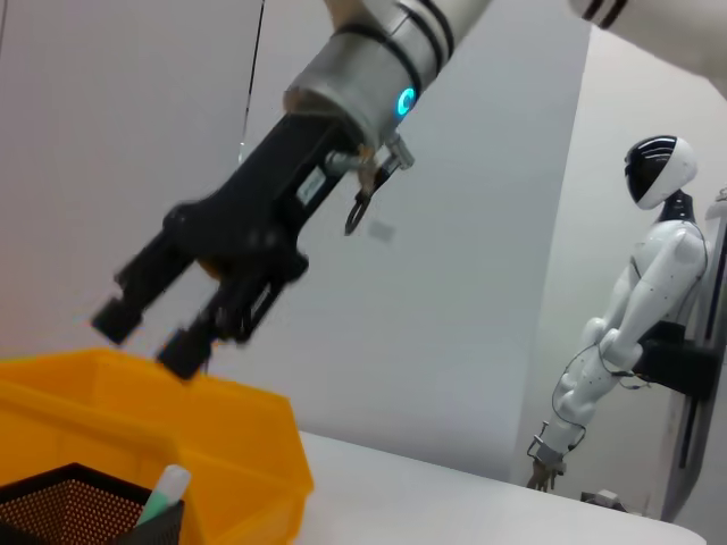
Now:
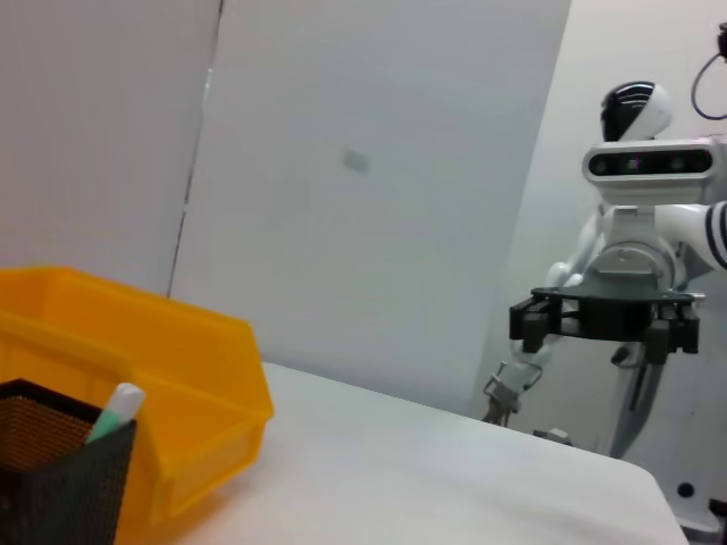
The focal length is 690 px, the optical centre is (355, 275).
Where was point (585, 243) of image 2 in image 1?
[620, 297]
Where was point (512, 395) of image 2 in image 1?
[557, 456]
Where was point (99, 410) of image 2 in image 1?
[148, 492]
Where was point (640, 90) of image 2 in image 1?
[662, 144]
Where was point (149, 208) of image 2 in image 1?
[188, 287]
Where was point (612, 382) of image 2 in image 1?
[660, 438]
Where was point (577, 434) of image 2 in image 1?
[627, 495]
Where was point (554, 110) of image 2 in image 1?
[579, 167]
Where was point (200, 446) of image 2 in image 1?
[243, 523]
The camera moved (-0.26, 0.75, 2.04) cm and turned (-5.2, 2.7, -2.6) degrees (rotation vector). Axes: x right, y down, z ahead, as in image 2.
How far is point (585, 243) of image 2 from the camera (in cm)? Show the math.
In image 1: (620, 297)
Lens distortion: small
With the camera's turn undone = (620, 297) rotated by (5.2, -2.7, 2.6) degrees = (584, 246)
Disparity in y = 246 - 243 = 3 px, too small to triangulate
Depth by eye: about 203.5 cm
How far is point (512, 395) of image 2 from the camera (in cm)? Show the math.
In image 1: (557, 456)
Lens distortion: small
With the camera's turn undone = (557, 456) rotated by (5.2, -2.7, 2.6) degrees = (512, 397)
Disparity in y = 397 - 395 = 2 px, too small to triangulate
Depth by eye: about 198.9 cm
